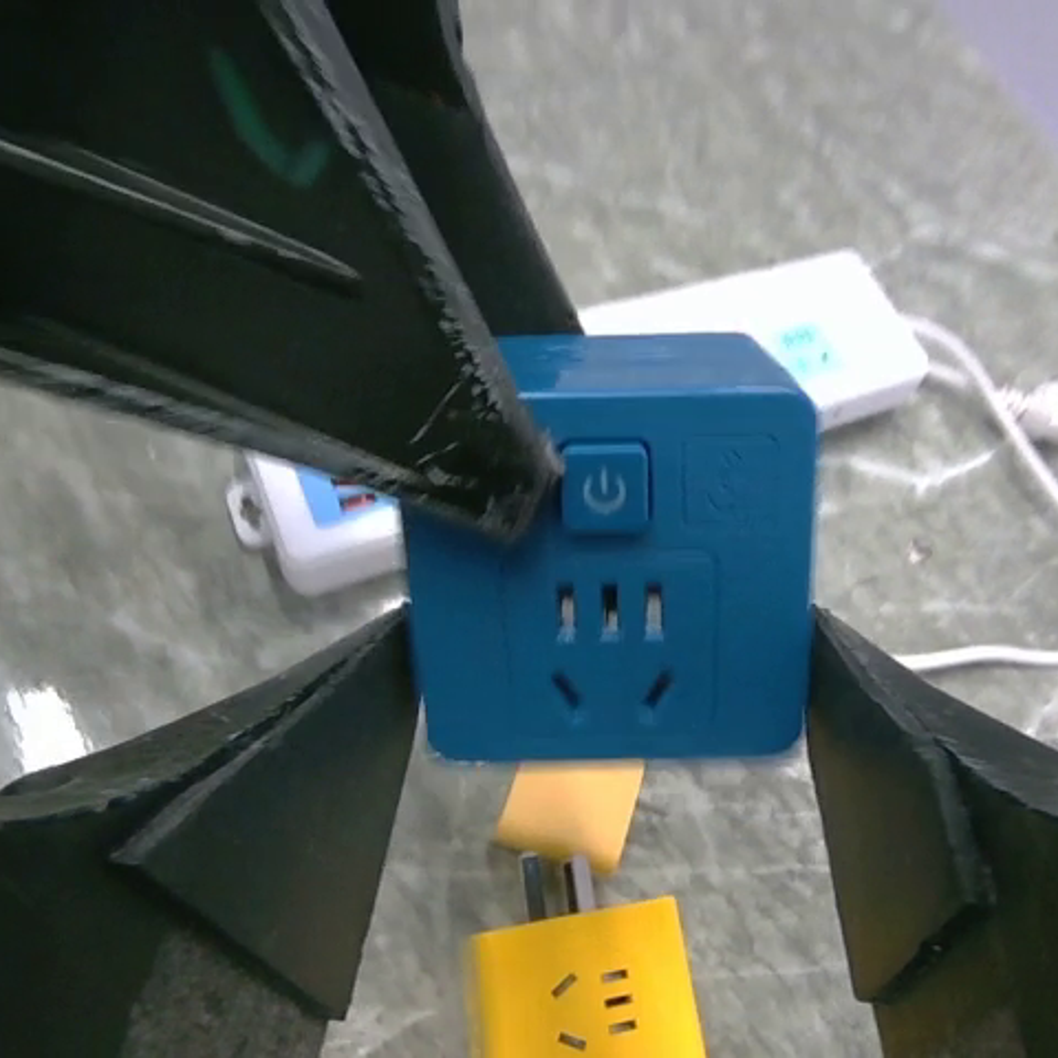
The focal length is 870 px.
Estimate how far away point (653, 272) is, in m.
0.446
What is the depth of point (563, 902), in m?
0.283
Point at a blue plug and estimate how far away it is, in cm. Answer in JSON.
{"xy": [638, 629], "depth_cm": 12.7}
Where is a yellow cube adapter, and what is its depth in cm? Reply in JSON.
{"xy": [589, 981], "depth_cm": 23.7}
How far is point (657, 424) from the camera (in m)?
0.117
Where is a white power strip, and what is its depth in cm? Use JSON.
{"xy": [821, 314], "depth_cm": 41.0}
